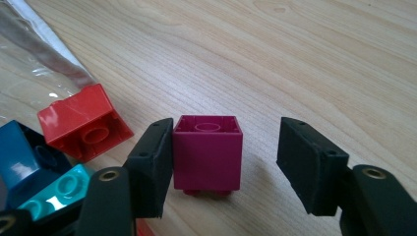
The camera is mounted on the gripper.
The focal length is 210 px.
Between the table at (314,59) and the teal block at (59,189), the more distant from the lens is the table.
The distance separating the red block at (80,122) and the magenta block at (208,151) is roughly 6.1 centimetres.
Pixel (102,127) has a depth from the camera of 10.6 centimetres.
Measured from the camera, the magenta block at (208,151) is 8.2 centimetres away.
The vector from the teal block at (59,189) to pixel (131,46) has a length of 10.8 centimetres.
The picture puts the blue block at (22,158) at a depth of 8.9 centimetres.
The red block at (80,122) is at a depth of 9.7 centimetres.
